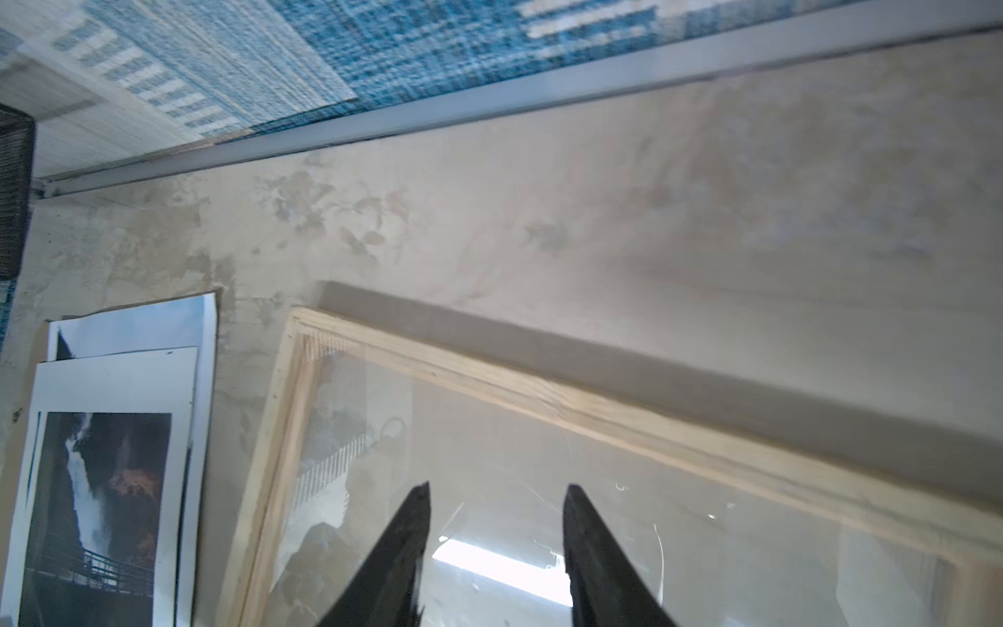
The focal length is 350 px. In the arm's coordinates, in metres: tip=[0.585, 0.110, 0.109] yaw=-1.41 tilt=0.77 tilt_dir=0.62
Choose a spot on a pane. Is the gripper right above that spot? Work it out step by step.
Pane: at (739, 560)
Going straight down, the gripper lands at: (560, 456)
Gap right in the picture ≈ 0.071 m
Gap up in the picture ≈ -0.033 m
Picture right, in the arm's axes = (cos(yaw), sin(yaw)) = (cos(-1.41), sin(-1.41)) = (0.160, -0.987)
Picture up, in the arm's axes = (-sin(yaw), cos(yaw)) = (0.987, 0.160)
Move = gap right × picture right + gap up × picture up = 0.071 × (0.160, -0.987) + (-0.033) × (0.987, 0.160) = (-0.021, -0.075) m
Target = tip + move = (0.585, 0.110) + (-0.021, -0.075) = (0.564, 0.035) m
Length of the move = √((-0.021)² + (-0.075)²) = 0.078 m
Lined up (within 0.02 m)? 0.078 ≥ 0.02, so no
